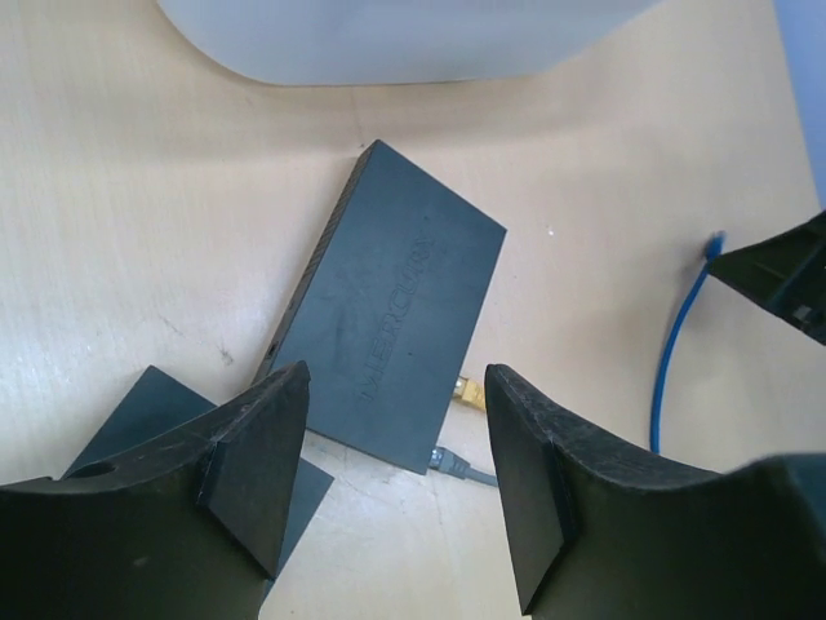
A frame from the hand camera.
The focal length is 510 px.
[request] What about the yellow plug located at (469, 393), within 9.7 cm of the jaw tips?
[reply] no
